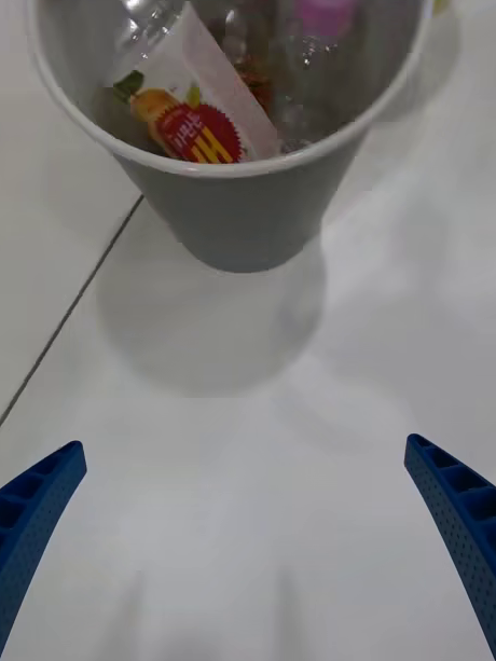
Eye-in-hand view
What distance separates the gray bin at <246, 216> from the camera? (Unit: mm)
About 257 mm.
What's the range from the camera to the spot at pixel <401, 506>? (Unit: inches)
About 15 in.
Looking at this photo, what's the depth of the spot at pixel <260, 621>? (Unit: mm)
About 355 mm.
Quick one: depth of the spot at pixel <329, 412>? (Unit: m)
About 0.39 m.
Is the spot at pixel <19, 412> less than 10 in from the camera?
No.
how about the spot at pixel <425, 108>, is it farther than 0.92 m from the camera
No.
